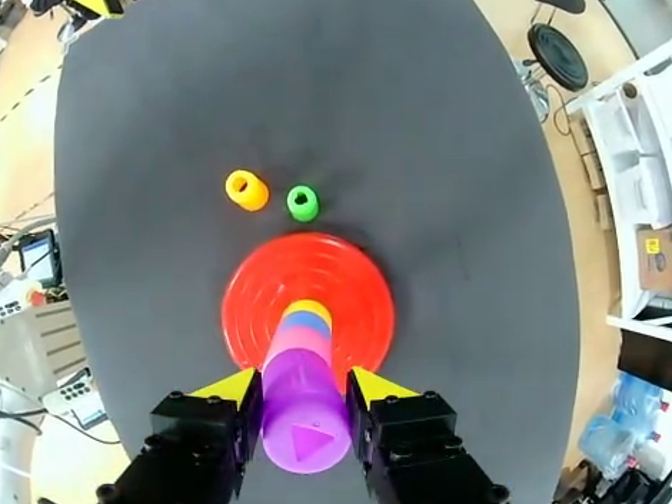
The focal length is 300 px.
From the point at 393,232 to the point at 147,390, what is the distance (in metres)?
0.345

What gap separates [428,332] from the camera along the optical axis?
309 mm

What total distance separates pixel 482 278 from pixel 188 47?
18.23 inches

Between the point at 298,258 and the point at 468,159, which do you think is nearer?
the point at 298,258

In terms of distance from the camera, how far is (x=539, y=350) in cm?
31.6

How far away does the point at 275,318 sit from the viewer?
0.900ft

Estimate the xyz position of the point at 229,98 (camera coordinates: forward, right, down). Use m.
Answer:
(0.298, -0.118, -0.177)

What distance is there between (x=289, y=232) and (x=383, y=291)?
11.0 cm

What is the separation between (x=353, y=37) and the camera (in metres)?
0.306

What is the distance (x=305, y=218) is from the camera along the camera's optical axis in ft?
0.937

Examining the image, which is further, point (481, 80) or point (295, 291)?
point (481, 80)

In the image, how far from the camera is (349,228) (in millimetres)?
305

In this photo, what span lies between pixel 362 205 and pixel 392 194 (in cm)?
3.4

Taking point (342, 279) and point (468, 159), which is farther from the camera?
point (468, 159)

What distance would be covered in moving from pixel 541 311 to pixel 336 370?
268 mm

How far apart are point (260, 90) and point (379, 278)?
0.242m

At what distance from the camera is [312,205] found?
0.830 ft

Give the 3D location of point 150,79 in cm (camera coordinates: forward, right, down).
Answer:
(29.2, -23.5, -22.9)

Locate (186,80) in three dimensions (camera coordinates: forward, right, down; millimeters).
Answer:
(295, -178, -213)

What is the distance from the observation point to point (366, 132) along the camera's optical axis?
306 millimetres

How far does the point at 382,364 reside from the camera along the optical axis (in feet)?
1.005
